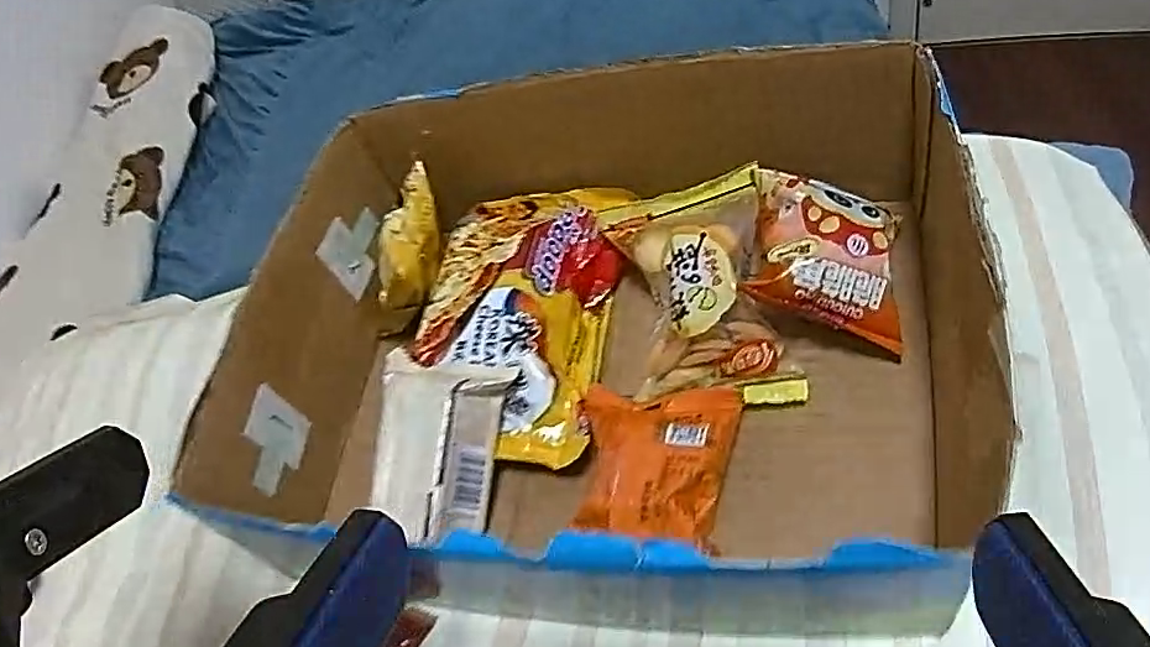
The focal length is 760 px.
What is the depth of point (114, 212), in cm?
101.0
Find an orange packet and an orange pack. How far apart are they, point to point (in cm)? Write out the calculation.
Orange packet: at (663, 453), depth ≈ 31.9 cm
Orange pack: at (827, 241), depth ≈ 34.3 cm
Difference in the image plane ≈ 11.8 cm
Depth difference = 34.3 - 31.9 = 2.4 cm
Total distance = √(difference in the image plane² + depth difference²) = √(11.8² + 2.4²) = 12.0 cm
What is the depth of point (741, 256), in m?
0.361
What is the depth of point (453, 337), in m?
0.375
